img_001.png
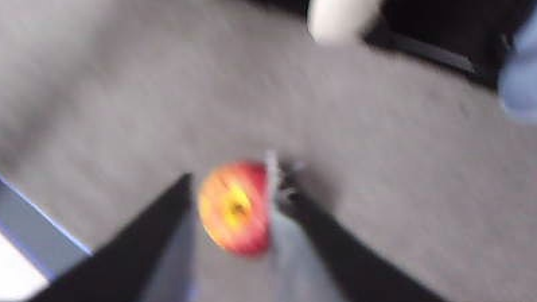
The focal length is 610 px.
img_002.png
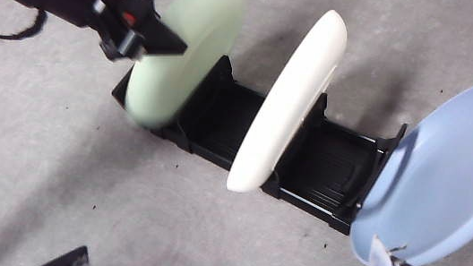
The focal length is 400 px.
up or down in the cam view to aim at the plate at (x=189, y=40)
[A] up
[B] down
A
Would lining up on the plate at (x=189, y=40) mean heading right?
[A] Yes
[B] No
B
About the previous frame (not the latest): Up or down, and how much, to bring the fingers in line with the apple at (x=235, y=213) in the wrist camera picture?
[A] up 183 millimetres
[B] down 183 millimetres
B
